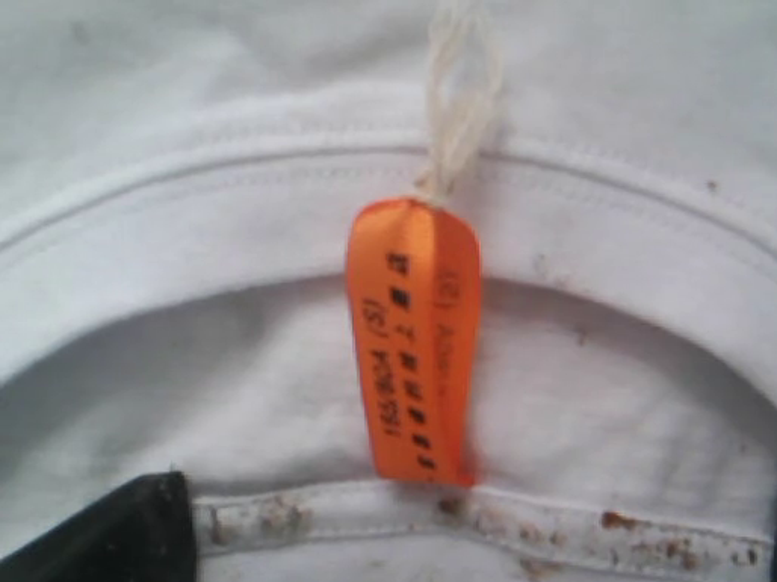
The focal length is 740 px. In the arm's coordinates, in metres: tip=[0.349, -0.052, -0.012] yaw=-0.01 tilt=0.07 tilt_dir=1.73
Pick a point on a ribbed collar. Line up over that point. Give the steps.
Ribbed collar: pixel (499, 552)
Where the gripper would land: (491, 526)
Gap right in the image ≈ 0.001 m
Gap up in the image ≈ -0.006 m
Image right, in the arm's axes = (cos(yaw), sin(yaw)) = (cos(-0.01), sin(-0.01)) = (1.000, -0.010)
Image up, in the arm's axes = (-sin(yaw), cos(yaw)) = (0.010, 1.000)
Move = gap right × image right + gap up × image up = 0.001 × (1.000, -0.010) + (-0.006) × (0.010, 1.000) = (0.001, -0.006) m
Goal = tip + move = (0.349, -0.052) + (0.001, -0.006) = (0.350, -0.058) m
Distance to move = √(0.001² + (-0.006)²) = 0.006 m
Lined up before the move (within 0.02 m)? 0.006 < 0.02, so yes
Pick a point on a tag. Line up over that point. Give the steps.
Tag: pixel (416, 340)
Where the gripper would land: (491, 526)
Gap right in the image ≈ -0.009 m
Gap up in the image ≈ 0.036 m
Image right, in the arm's axes = (cos(yaw), sin(yaw)) = (cos(-0.01), sin(-0.01)) = (1.000, -0.010)
Image up, in the arm's axes = (-sin(yaw), cos(yaw)) = (0.010, 1.000)
Move = gap right × image right + gap up × image up = -0.009 × (1.000, -0.010) + 0.036 × (0.010, 1.000) = (-0.009, 0.036) m
Goal = tip + move = (0.349, -0.052) + (-0.009, 0.036) = (0.340, -0.016) m
Distance to move = √((-0.009)² + 0.036²) = 0.037 m
Lined up before the move (within 0.02 m)? 0.037 ≥ 0.02, so no
